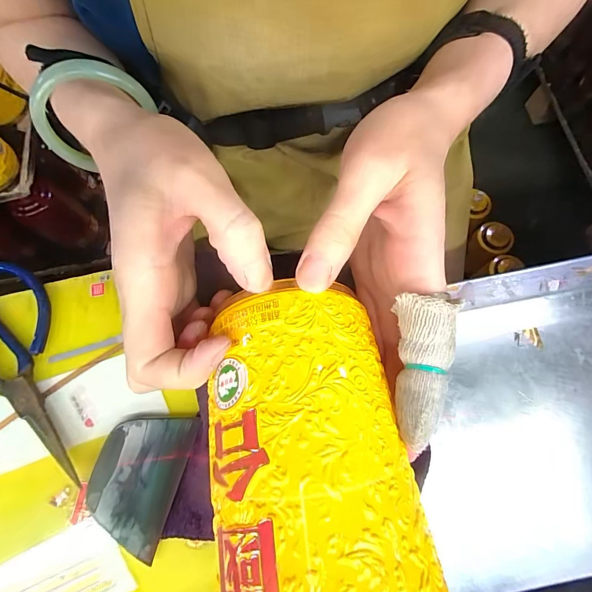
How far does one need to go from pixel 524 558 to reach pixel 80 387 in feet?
1.041

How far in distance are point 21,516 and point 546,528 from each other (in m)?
0.345

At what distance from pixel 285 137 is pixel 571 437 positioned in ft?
1.087

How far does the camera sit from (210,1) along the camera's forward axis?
0.546 ft

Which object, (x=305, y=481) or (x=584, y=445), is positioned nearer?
(x=305, y=481)

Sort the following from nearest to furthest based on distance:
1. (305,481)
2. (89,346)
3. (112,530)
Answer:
(305,481), (112,530), (89,346)

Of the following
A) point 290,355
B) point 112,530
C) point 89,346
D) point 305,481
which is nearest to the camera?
point 305,481

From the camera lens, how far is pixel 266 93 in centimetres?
21.9

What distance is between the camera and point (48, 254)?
670 mm

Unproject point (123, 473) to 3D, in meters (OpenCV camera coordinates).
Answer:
(-0.113, 0.116, 0.224)

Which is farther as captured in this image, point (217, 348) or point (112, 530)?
point (112, 530)

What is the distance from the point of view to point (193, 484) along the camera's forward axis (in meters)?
0.227

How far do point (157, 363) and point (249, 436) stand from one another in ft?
0.165

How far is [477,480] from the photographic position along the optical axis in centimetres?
23.6

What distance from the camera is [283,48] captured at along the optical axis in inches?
7.34

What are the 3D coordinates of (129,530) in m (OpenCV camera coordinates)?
(-0.106, 0.150, 0.219)

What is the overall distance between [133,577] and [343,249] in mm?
249

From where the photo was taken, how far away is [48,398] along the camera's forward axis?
24.1 centimetres

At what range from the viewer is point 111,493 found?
0.222 m

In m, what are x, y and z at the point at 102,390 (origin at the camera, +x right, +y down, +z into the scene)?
(-0.137, 0.067, 0.243)

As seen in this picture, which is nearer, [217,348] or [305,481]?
[305,481]

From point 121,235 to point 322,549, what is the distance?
139 mm

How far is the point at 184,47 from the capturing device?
0.197m
